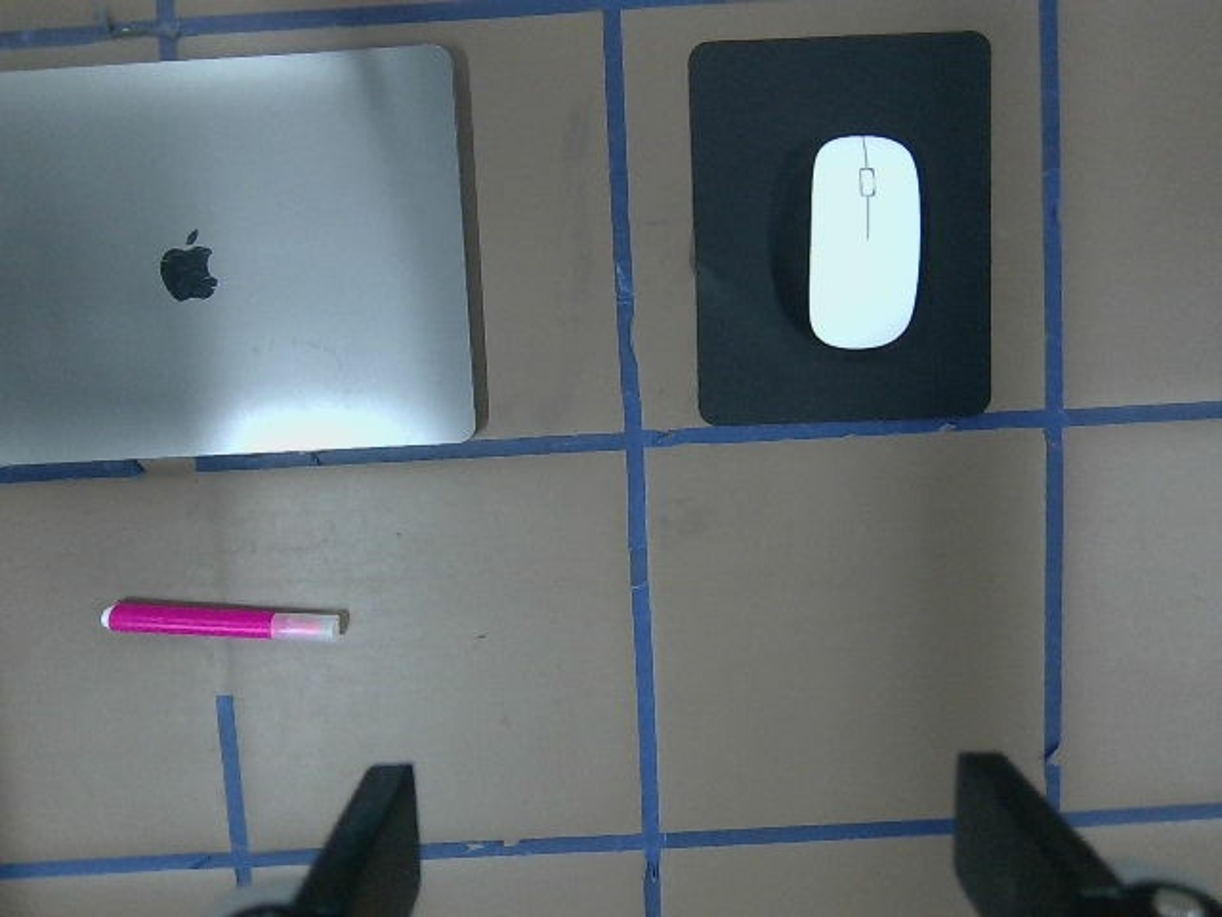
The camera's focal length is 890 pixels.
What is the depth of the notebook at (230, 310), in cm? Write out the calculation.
Physical size ≈ 21.5 cm
Edge pixels: (217, 59), (238, 454)
Size in the image = sqrt((238 - 217)^2 + (454 - 59)^2) = 396 px
Distance = focal length * physical size / size in the image = 890 * 21.5 / 396 = 48.3 cm
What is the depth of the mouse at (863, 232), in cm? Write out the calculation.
Physical size ≈ 11.2 cm
Edge pixels: (863, 136), (863, 348)
Size in the image = 348 - 136 = 212 px
Distance = focal length * physical size / size in the image = 890 * 11.2 / 212 = 47.0 cm
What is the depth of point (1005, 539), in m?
0.51
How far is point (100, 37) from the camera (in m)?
0.48
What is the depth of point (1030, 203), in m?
0.49
